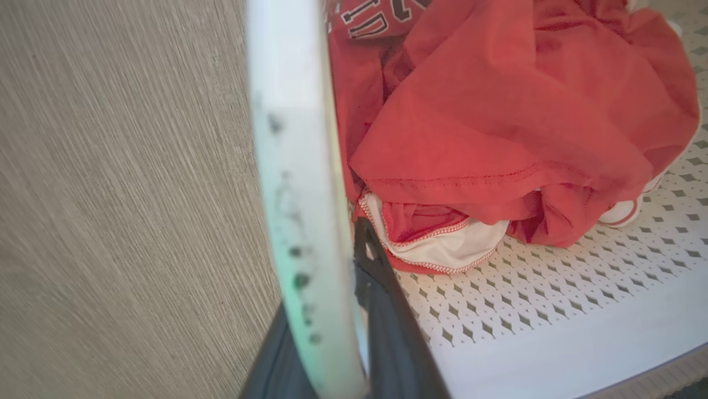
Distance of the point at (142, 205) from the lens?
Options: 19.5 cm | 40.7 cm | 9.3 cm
19.5 cm

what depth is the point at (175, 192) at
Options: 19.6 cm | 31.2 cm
19.6 cm

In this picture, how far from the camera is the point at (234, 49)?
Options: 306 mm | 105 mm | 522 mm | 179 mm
179 mm

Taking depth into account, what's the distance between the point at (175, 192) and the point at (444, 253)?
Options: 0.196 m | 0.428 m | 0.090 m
0.196 m

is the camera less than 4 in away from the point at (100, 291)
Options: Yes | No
No

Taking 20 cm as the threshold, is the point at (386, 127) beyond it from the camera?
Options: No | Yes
No

